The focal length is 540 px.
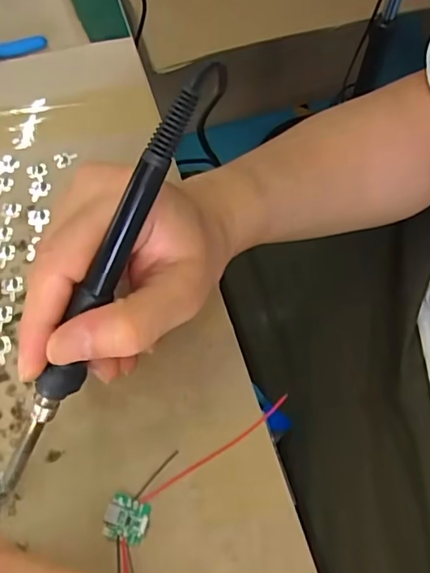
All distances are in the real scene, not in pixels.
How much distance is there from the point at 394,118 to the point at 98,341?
0.860 feet

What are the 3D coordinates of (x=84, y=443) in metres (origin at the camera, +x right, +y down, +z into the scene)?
(-0.066, 0.077, 0.281)

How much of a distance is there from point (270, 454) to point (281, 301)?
0.687ft

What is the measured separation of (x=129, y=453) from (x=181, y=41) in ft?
2.937

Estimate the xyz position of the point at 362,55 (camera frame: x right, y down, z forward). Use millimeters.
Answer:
(286, -451, 993)

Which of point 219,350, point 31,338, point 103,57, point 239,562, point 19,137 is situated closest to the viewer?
point 31,338

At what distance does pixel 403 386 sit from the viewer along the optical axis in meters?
0.413

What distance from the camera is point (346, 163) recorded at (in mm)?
338

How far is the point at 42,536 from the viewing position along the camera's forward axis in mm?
265

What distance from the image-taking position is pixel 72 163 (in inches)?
14.19

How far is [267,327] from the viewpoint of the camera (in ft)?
1.574

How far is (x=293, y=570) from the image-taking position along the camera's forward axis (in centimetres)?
26.0

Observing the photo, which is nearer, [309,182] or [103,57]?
[309,182]

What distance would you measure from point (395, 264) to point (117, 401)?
273mm

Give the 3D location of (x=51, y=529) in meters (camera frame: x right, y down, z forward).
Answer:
(-0.077, 0.111, 0.267)

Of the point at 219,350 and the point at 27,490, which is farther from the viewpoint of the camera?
the point at 219,350

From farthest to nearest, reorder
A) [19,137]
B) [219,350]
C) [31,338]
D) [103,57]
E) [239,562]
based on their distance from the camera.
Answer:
[103,57], [19,137], [219,350], [239,562], [31,338]

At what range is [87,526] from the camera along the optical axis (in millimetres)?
268

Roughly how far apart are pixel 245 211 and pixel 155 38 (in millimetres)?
789

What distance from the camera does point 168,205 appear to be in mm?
236

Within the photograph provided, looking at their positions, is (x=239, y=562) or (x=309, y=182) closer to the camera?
(x=239, y=562)

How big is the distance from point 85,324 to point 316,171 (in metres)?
0.181

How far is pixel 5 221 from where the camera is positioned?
1.106 ft
